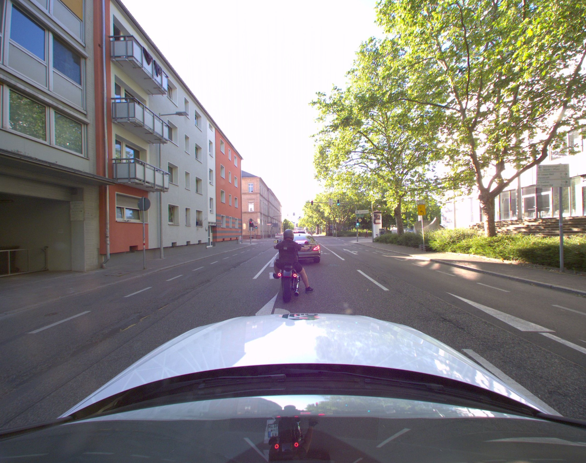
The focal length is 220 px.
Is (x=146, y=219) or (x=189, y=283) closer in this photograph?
(x=189, y=283)

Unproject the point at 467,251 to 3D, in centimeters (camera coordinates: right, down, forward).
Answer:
(903, 112, 1161)

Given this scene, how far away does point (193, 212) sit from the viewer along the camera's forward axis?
17.5 m

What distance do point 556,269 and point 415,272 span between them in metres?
4.50

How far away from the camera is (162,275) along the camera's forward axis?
27.8ft

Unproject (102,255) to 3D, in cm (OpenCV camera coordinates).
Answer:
(-850, 111, 959)

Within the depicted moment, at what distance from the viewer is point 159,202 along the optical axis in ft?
43.5

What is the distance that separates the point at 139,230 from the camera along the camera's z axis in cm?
1165

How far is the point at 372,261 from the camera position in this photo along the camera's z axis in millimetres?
11099

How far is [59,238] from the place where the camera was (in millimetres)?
9066

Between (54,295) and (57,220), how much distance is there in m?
5.07

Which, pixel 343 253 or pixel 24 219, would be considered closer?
pixel 24 219

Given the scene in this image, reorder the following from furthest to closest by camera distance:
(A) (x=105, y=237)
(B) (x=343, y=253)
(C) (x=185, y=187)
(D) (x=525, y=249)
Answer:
(C) (x=185, y=187)
(B) (x=343, y=253)
(A) (x=105, y=237)
(D) (x=525, y=249)

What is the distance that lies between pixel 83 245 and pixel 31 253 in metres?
1.75

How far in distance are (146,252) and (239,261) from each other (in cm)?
526

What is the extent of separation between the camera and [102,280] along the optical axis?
7637mm

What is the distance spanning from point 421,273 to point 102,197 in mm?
13327

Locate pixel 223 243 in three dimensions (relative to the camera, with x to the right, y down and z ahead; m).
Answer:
(-8.26, 1.46, 24.75)

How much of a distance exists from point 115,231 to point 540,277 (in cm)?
1622

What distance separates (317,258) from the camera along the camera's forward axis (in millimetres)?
10488

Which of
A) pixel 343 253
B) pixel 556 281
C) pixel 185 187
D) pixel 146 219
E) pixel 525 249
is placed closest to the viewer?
pixel 556 281

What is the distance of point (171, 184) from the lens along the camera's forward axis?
14642 mm

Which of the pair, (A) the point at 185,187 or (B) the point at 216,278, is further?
(A) the point at 185,187
